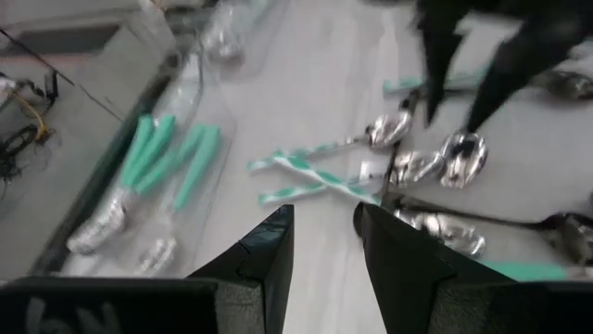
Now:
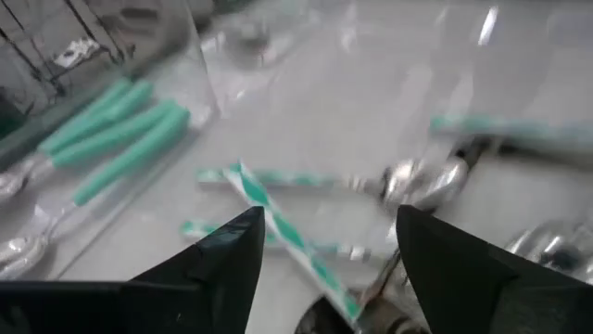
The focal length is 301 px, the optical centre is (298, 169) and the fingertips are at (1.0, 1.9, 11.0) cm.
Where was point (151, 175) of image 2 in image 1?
[216, 177]
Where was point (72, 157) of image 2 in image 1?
[151, 183]
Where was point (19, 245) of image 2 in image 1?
[161, 241]
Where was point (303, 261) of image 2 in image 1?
[344, 188]
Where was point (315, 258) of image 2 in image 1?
[349, 185]
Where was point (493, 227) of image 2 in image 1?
[433, 141]
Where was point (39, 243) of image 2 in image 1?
[171, 237]
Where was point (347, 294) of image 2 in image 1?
[372, 196]
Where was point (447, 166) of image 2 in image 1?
[400, 115]
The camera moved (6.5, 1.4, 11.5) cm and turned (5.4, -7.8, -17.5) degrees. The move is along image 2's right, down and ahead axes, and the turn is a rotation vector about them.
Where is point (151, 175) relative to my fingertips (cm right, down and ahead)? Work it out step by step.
In image 1: (216, 177)
Lens distortion: small
Without the rotation = (216, 177) rotated by (-5.4, 7.8, 17.5) degrees = (255, 186)
Shift in x = 255 - 151 = 104 px
Pixels from centre = 255 - 298 = -43 px
Depth = (focal length · move right - pixels from centre · move ahead) / shift = (301 · 6.5 - (-43) · 11.5) / 104 = (1956.5 - (-494.5)) / 104 = 2451 / 104 = 23.6 cm
Right of the camera = (x - centre x) · depth / focal length = (151 - 298) · 23.6 / 301 = -11.5 cm
Down from the camera = (y - centre y) · depth / focal length = (175 - 169) · 23.6 / 301 = 0.5 cm
Offset = (right, down, depth) - fingertips = (-11.5, 0.5, 23.6) - (1.0, 1.9, 11.0) = (-12.5, -1.4, 12.6) cm
Between the fingers? no
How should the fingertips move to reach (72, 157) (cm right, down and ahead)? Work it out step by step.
In image 1: (151, 183)
Lens distortion: small
Without the rotation = (151, 183) rotated by (-5.4, 7.8, 17.5) degrees = (196, 173)
Shift in x = 196 - 72 = 124 px
Pixels from centre = 196 - 298 = -102 px
Depth = (focal length · move right - pixels from centre · move ahead) / shift = (301 · 6.5 - (-102) · 11.5) / 124 = (1956.5 - (-1173)) / 124 = 3129.5 / 124 = 25.2 cm
Right of the camera ≈ -19.2 cm
Down from the camera ≈ -1.0 cm
Offset = (right, down, depth) - fingertips = (-19.2, -1.0, 25.2) - (1.0, 1.9, 11.0) = (-20.2, -2.9, 14.2) cm
Between the fingers? no
